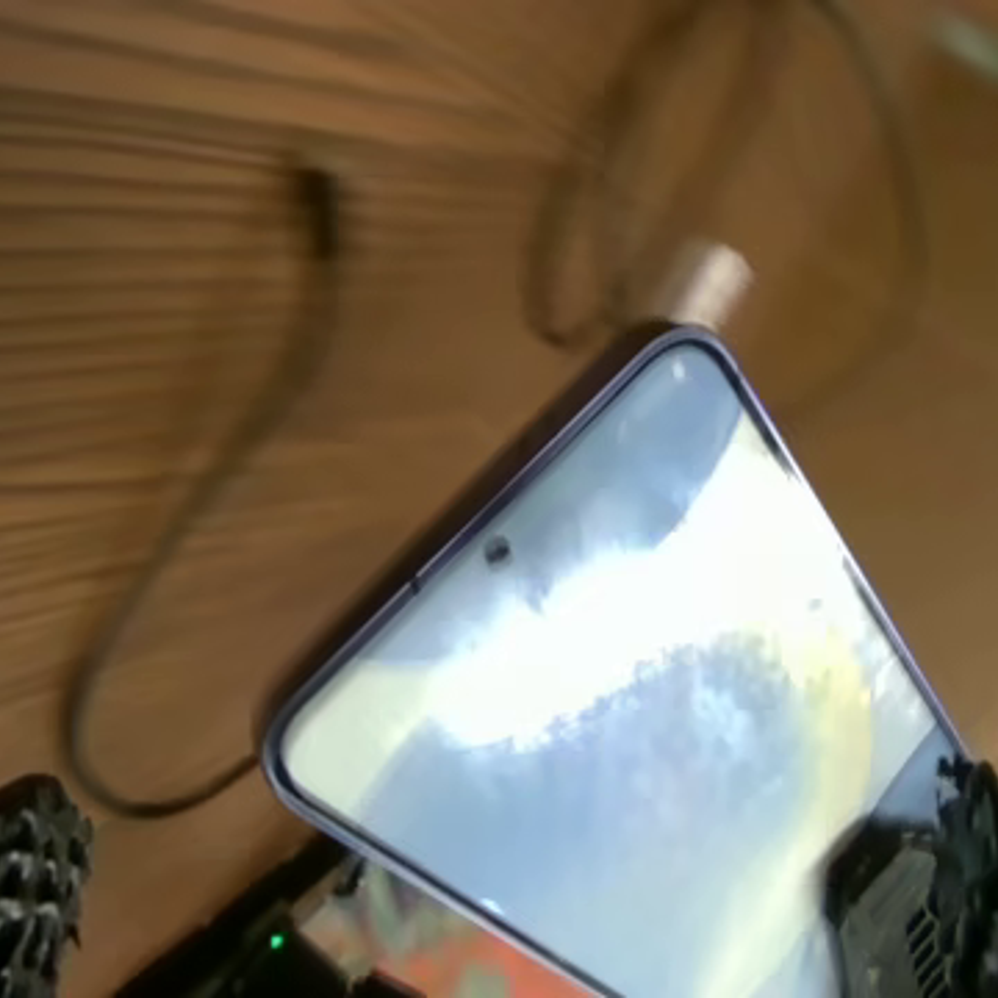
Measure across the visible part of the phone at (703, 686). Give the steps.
Physical size ≈ 7.5 cm
Opposite edges: (477, 921), (841, 545)
Size in the image = sqrt((841 - 477)^2 + (921 - 545)^2) = 523 px
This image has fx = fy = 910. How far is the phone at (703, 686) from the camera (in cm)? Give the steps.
Distance = focal length * physical size / size in the image = 910 * 7.5 / 523 = 13.0 cm
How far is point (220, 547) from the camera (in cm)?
29.9
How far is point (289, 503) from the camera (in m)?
0.319
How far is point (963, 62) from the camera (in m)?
0.846
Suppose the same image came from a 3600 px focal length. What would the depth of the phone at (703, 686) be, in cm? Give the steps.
Distance = focal length * physical size / size in the image = 3600 * 7.5 / 523 = 51.6 cm
